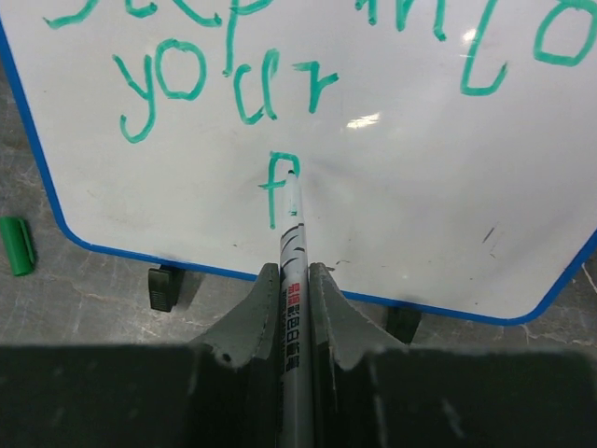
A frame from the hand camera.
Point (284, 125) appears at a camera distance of 190 mm.
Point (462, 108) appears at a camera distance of 173 mm.
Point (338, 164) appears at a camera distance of 198 mm.
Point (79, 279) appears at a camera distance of 274 mm.
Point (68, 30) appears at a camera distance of 174 mm.
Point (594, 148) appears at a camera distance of 173 mm.
